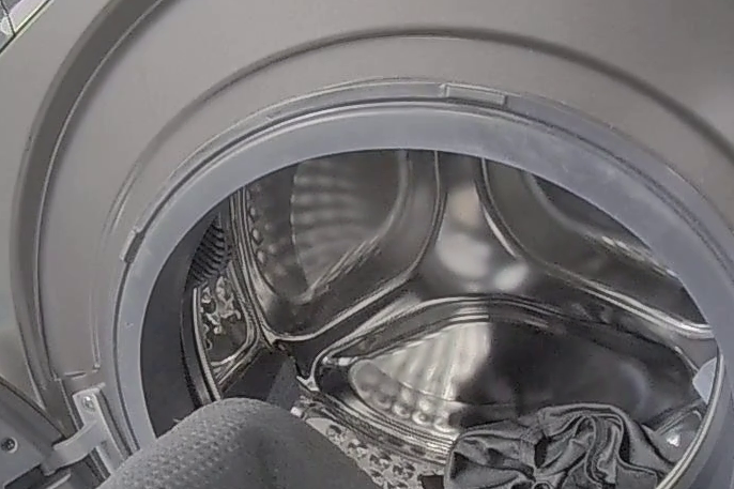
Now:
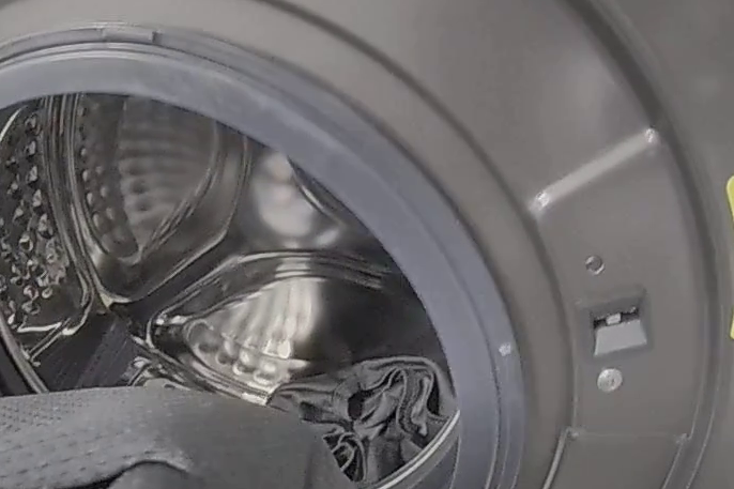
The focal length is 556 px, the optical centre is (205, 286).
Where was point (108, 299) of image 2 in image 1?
[273, 337]
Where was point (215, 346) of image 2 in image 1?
[377, 385]
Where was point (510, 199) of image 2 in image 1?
out of view
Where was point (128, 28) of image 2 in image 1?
[463, 87]
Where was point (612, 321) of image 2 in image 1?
out of view
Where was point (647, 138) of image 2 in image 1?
out of view
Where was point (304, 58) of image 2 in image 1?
[638, 129]
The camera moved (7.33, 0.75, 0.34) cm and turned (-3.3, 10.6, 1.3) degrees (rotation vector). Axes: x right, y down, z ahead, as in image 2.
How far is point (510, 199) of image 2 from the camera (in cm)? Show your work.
Same point in image 1: out of view, so can't triangulate
Depth by eye ≈ 14.9 cm
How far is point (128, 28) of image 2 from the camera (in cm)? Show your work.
Same point in image 1: (463, 87)
Lens distortion: too large to triangulate
Depth by eye ≈ 16.5 cm
